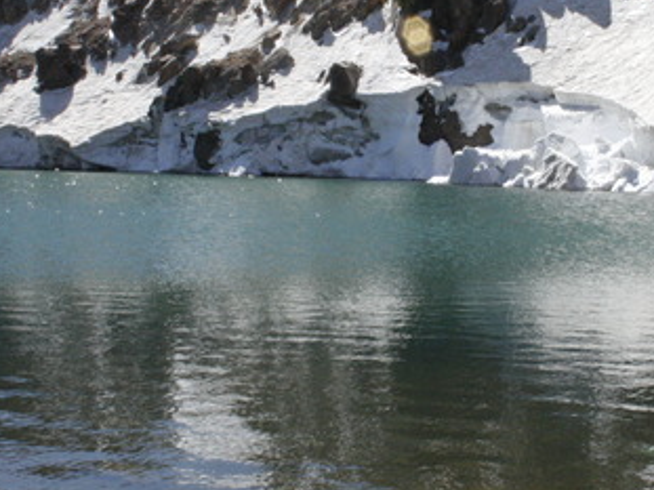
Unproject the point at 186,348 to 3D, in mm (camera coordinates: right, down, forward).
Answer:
(-1817, 1345, 14822)

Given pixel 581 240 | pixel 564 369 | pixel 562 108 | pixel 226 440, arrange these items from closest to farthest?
pixel 226 440 → pixel 564 369 → pixel 581 240 → pixel 562 108

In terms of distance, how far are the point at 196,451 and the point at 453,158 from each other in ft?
195

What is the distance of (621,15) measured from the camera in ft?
225

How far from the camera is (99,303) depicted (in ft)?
62.2

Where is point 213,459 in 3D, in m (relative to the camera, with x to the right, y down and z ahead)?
(-0.91, 1.76, 9.28)

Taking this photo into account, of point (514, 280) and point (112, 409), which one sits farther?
point (514, 280)

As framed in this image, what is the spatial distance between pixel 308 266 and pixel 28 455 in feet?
50.1

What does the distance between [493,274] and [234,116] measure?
57079 mm

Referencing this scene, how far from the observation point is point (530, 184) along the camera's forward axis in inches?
2434

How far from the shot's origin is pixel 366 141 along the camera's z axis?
7404cm

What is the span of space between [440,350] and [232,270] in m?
10.2

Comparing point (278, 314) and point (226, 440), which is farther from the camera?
point (278, 314)

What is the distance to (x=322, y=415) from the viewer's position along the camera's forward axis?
1084cm

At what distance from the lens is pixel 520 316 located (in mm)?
17397

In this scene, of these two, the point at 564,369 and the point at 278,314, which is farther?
the point at 278,314

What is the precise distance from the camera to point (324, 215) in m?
40.1

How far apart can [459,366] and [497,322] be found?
3595 mm

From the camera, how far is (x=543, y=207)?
4518 cm

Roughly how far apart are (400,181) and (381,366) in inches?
2247

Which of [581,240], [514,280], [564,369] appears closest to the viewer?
[564,369]

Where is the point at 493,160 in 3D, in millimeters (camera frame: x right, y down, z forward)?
(10193, -5151, 65720)

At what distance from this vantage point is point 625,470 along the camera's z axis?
874cm
